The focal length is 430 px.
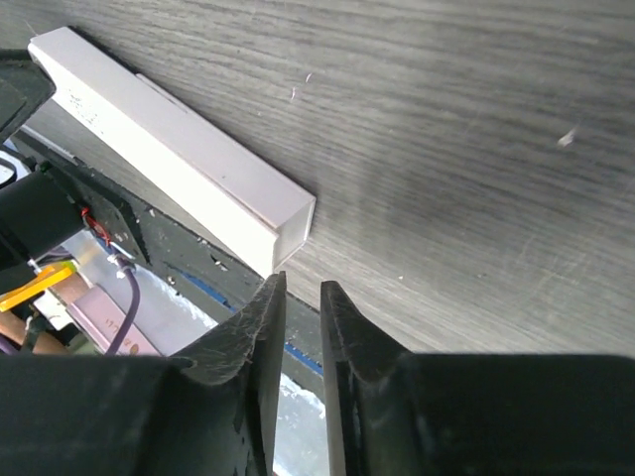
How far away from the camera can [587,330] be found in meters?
0.116

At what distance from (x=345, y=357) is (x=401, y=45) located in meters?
0.072

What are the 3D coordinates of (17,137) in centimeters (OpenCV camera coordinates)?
(-27.9, -9.4, 39.1)

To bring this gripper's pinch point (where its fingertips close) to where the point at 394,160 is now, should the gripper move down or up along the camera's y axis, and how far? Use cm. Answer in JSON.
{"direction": "up", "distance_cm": 4.0}

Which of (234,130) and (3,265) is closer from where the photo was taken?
(234,130)

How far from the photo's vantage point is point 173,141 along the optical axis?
16.2 centimetres

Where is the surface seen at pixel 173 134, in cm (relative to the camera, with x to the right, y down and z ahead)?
(-5.6, -4.0, 16.4)

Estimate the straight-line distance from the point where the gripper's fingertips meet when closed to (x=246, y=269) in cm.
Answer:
10.3

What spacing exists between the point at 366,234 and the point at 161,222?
0.186 m

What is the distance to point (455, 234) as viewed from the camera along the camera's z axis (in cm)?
12.6

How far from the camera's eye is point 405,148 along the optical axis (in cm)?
11.8

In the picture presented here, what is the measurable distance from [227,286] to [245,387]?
0.229 m

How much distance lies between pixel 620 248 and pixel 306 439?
0.352m

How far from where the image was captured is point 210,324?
360mm

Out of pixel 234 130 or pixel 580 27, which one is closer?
pixel 580 27

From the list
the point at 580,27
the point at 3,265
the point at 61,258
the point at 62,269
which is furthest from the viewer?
the point at 62,269

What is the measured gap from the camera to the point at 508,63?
87mm

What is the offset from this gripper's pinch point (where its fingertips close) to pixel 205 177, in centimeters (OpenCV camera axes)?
(-3.5, -3.9, 0.5)

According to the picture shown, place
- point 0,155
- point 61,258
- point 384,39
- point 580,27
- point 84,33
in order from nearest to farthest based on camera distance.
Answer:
point 580,27 → point 384,39 → point 84,33 → point 0,155 → point 61,258

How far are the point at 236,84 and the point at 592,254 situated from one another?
0.119 m

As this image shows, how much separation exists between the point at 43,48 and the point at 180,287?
0.204 meters

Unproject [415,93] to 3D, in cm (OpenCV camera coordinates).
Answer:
(2.4, -3.5, 10.6)

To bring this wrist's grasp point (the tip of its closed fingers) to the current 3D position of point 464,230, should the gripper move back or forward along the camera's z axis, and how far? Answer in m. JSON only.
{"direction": "back", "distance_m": 0.027}

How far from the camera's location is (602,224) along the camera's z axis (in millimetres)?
95

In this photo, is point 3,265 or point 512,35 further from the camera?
point 3,265

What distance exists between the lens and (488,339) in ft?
0.476

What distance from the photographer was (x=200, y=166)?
0.157 m
